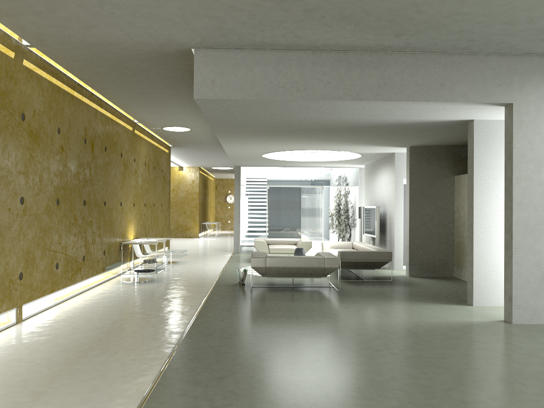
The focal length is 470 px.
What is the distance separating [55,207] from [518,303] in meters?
6.17

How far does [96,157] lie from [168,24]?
394 cm

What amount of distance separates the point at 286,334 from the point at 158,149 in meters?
9.04

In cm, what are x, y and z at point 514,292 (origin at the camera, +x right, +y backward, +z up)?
(296, -575, -108)

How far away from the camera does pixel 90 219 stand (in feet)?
25.9

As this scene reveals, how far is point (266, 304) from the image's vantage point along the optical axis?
22.4 ft

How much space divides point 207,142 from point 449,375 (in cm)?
1086

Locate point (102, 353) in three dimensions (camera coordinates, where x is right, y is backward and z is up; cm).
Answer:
(-160, -444, -141)

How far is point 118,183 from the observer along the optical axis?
9408 millimetres

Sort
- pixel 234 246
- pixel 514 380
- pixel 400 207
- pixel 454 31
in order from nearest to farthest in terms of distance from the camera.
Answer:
pixel 514 380 → pixel 454 31 → pixel 400 207 → pixel 234 246

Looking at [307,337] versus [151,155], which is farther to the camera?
[151,155]

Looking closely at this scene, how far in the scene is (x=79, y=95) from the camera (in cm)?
738

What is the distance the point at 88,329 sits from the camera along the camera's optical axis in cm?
533

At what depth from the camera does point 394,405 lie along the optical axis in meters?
3.32

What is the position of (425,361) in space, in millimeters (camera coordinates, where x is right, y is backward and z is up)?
(1396, -4290, -1434)

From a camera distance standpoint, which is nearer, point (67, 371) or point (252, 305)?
point (67, 371)

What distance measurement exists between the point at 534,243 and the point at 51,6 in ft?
19.6

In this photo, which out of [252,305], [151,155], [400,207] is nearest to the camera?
[252,305]

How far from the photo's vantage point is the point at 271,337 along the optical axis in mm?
5043

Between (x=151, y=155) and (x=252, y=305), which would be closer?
(x=252, y=305)

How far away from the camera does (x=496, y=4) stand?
439cm

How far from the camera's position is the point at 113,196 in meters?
9.14

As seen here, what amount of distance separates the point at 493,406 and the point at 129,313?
442 centimetres
